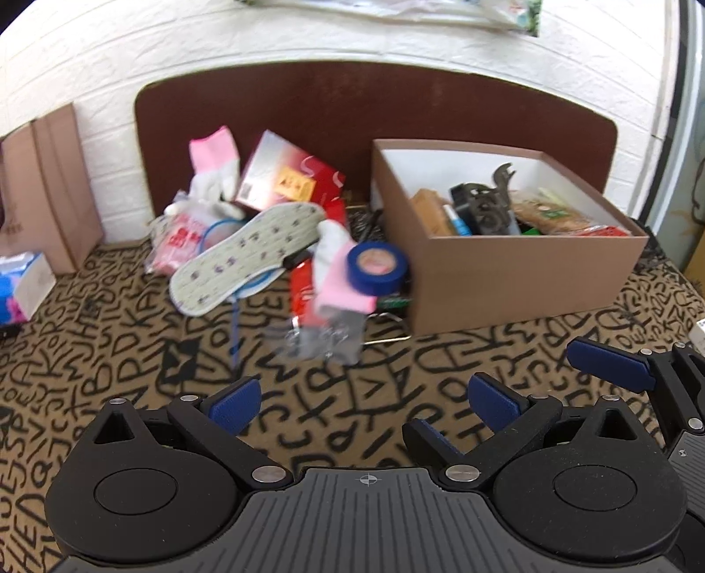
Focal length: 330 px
Of the two, the tablecloth seen at (131, 352) and the carton seen at (287, 176), the farther is the carton.
The depth gap between the tape roll seen at (377, 266) and the farther backboard seen at (352, 115) is 10.7 cm.
The insole seen at (250, 255) is at a depth of 35.6 cm.
